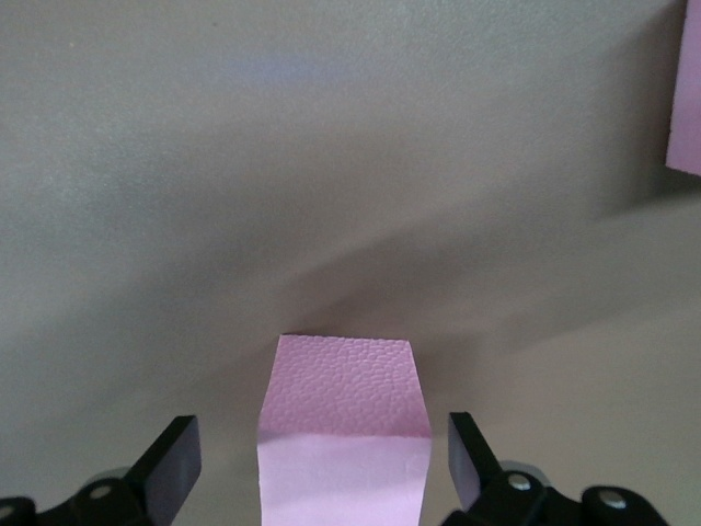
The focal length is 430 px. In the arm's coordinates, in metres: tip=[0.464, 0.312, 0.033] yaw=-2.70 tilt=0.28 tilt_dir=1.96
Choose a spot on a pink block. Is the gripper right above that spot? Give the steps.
Pink block: pixel (680, 153)
Where the gripper would land: (325, 419)
Offset right in the picture ≈ 0.135 m
Offset up in the picture ≈ 0.094 m
Picture right, in the arm's axes = (cos(yaw), sin(yaw)) = (cos(-2.70), sin(-2.70)) = (-0.904, -0.427)
Picture up, in the arm's axes = (-sin(yaw), cos(yaw)) = (0.427, -0.904)
Move = offset right * picture right + offset up * picture up = 0.135 * (-0.904, -0.427) + 0.094 * (0.427, -0.904) = (-0.082, -0.143) m
Goal = tip + move = (0.464, 0.312) + (-0.082, -0.143) = (0.382, 0.169) m
Length of the move = sqrt((-0.082)^2 + (-0.143)^2) = 0.165 m
Lined up (within 0.02 m)? 0.165 >= 0.02, so no
